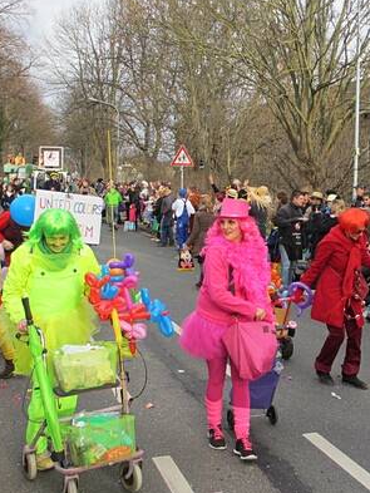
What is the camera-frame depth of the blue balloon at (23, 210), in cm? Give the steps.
Opposite edges: (24, 193), (24, 227)
True span across the view ≈ 34.6 cm
Apparent span = 227 - 193 = 34 px
Focal length ≈ 660 px
Depth = focal length * true span / apparent span = 660 * 34.6 / 34 = 671.6 cm
